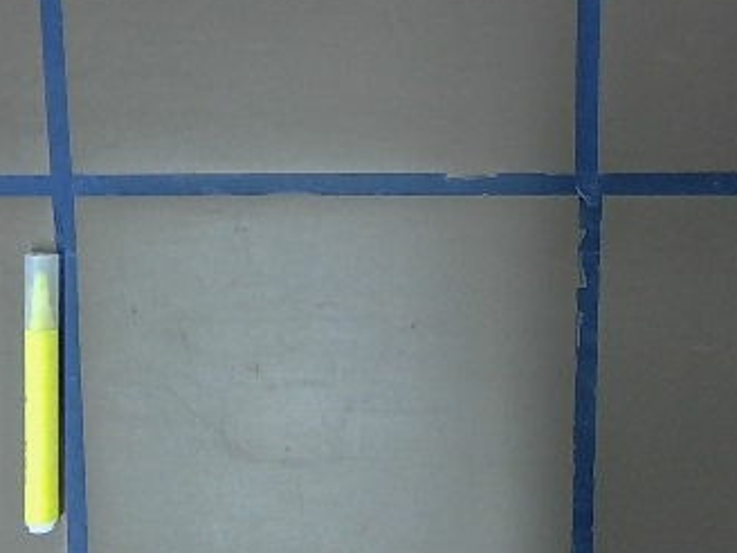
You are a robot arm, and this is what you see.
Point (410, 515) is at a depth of 0.491 m.
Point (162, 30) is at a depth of 0.473 m.
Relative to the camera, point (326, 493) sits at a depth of 0.493 m.
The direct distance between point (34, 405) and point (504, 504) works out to 0.224 m.
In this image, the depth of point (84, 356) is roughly 0.495 m.
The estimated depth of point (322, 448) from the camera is 0.490 m.
